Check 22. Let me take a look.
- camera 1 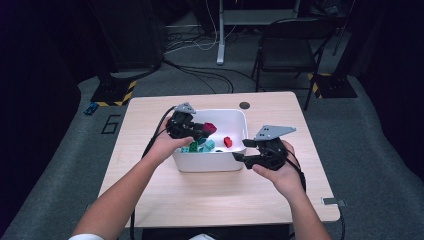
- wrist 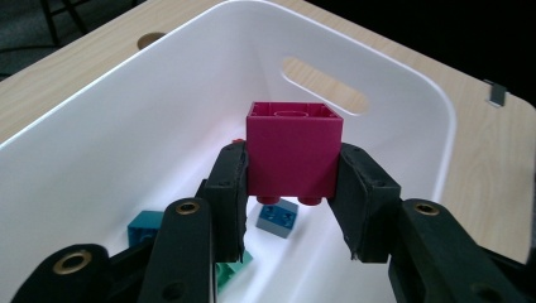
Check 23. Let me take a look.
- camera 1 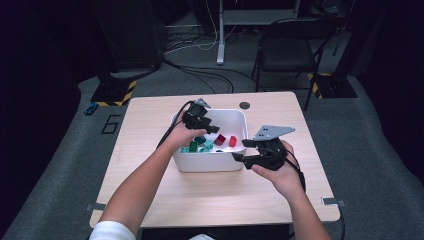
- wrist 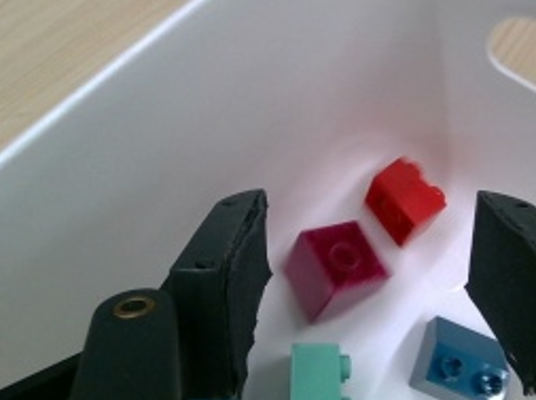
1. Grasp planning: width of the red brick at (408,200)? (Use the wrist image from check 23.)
31 millimeters
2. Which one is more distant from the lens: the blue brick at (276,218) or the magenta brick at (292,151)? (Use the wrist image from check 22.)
the blue brick
